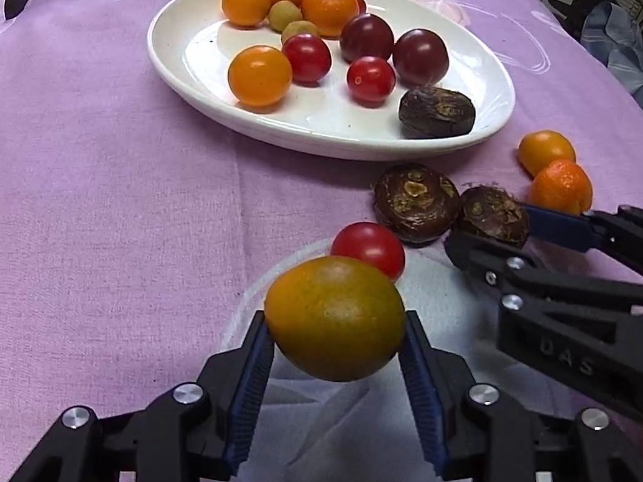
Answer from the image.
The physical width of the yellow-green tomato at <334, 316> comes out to 3.7 centimetres.
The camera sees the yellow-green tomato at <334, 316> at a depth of 9.8 centimetres.
